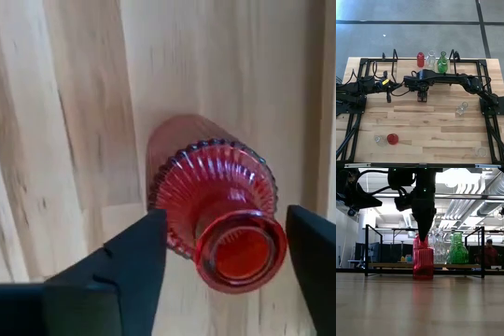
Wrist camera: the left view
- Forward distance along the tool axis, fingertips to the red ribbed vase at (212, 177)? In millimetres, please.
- 10 mm.
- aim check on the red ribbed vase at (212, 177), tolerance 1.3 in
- Yes.
